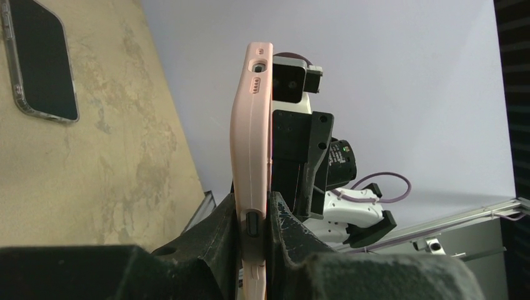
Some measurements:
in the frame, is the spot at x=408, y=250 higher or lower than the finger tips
Lower.
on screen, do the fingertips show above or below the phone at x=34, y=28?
Below.
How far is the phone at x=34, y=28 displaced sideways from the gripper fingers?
26.6 centimeters to the left.
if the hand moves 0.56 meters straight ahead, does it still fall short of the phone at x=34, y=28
No.
